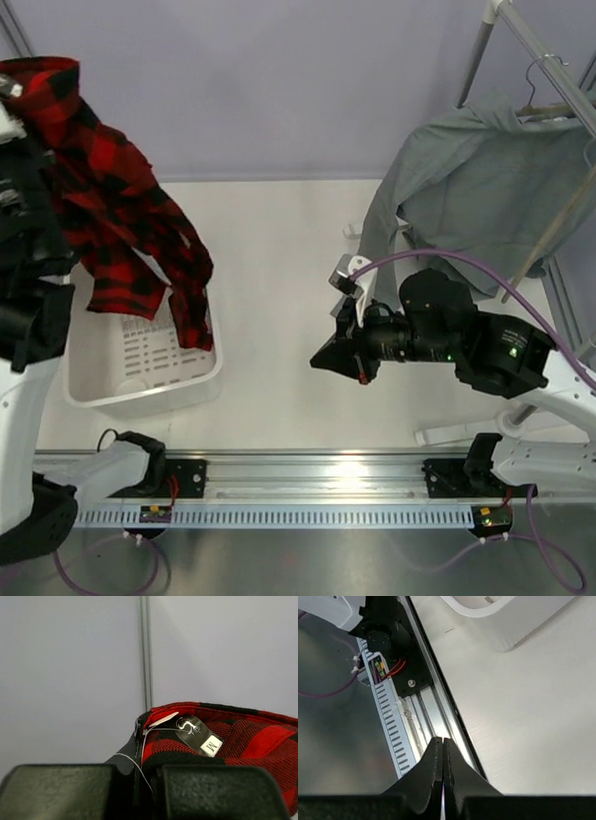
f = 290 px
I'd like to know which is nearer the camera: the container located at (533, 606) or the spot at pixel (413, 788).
spot at pixel (413, 788)
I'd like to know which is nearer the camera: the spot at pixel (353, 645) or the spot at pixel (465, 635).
spot at pixel (465, 635)
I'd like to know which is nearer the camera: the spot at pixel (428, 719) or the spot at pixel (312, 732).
spot at pixel (428, 719)
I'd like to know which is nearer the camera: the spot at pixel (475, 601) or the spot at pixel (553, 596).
spot at pixel (553, 596)
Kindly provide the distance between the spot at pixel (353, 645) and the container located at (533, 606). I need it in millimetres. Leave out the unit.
383
